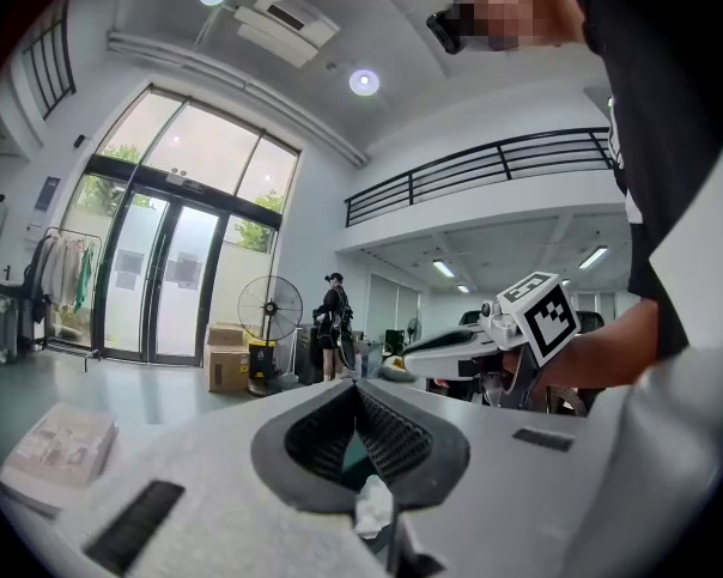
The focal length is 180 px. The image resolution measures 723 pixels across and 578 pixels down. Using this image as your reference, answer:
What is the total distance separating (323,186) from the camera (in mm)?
3773

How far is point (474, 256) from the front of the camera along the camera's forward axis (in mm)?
3869

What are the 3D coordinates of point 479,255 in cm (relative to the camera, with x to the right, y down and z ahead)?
(271.6, -77.4, 374.1)

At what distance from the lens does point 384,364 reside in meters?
4.170

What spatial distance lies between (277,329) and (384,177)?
370.9 centimetres

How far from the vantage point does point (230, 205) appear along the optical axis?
2.500 meters

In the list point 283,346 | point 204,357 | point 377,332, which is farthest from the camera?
point 377,332

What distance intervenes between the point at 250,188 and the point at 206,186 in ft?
2.710

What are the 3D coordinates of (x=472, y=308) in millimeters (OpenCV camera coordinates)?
(3961, 676, 5913)

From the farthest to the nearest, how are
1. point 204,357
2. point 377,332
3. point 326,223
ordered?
1. point 377,332
2. point 326,223
3. point 204,357

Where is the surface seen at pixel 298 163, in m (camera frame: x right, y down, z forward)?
(-1.371, -2.811, 3.415)

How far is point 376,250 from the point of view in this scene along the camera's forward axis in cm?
451.2

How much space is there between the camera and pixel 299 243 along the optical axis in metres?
3.303

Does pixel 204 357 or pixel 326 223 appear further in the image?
pixel 326 223

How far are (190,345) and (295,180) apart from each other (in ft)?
11.733

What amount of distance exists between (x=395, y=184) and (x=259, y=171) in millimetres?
2760

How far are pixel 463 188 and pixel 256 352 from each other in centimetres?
400.5

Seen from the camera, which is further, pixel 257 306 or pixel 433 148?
pixel 433 148

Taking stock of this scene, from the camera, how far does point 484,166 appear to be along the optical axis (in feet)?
7.230

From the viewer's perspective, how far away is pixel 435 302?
6.822 m

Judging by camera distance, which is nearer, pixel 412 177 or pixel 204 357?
pixel 204 357

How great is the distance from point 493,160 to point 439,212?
50.40 inches

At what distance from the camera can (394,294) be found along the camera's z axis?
583.3 centimetres
